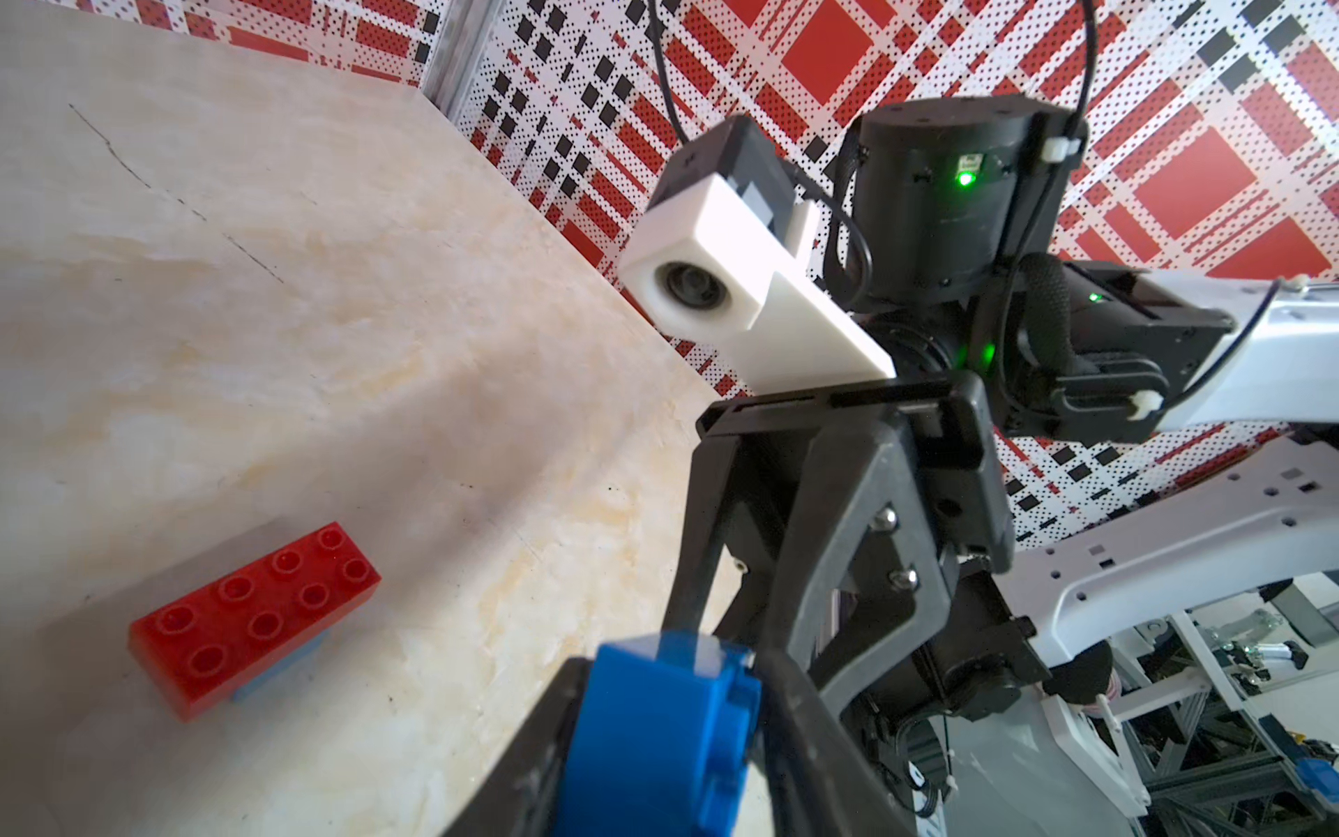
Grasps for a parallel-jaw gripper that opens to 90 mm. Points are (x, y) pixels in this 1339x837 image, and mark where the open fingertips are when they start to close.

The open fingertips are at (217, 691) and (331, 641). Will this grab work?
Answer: No

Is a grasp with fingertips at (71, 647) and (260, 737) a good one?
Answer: Yes

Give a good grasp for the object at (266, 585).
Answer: [[220, 573], [305, 686]]

